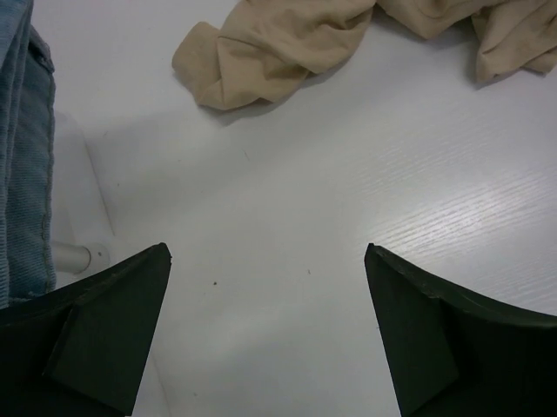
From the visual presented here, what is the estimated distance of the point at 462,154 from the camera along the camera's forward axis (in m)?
0.31

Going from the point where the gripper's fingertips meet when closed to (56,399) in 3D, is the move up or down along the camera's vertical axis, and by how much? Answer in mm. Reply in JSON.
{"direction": "down", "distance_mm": 24}

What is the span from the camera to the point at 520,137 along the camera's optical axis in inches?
12.12

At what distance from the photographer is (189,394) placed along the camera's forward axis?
0.30 meters

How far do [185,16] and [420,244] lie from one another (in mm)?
370

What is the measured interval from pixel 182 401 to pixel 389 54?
0.39 metres

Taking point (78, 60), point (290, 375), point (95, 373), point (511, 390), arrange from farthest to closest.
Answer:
point (78, 60), point (290, 375), point (95, 373), point (511, 390)

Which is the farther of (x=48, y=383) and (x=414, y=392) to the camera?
(x=414, y=392)

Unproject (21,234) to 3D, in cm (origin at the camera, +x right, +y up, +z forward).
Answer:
(-10.9, -1.1, 14.1)

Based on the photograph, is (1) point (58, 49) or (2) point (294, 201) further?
(1) point (58, 49)

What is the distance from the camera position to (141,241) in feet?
1.12

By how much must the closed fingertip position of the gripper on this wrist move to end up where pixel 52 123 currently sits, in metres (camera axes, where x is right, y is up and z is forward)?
(-0.112, 0.063, 0.025)

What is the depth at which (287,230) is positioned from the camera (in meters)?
0.32

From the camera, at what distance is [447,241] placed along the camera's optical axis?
0.30 m

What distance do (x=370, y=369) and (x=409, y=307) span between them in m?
0.21

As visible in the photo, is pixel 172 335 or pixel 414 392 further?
pixel 172 335

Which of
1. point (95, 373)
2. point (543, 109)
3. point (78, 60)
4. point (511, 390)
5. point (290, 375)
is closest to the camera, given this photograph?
point (511, 390)

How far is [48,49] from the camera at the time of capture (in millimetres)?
178

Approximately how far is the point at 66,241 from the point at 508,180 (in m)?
0.42

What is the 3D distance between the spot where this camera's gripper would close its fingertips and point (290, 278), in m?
0.17

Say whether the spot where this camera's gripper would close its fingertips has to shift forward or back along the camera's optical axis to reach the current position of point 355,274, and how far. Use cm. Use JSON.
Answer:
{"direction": "forward", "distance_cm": 15.3}

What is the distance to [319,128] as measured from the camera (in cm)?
34.2

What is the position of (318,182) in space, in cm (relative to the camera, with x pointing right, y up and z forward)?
(3.6, 2.5, 32.8)

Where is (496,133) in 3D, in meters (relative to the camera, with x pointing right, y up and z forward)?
(0.199, 0.070, 0.312)

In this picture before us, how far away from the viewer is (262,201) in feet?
1.09

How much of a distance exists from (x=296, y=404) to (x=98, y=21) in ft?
1.61

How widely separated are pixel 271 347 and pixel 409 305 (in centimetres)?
22.6
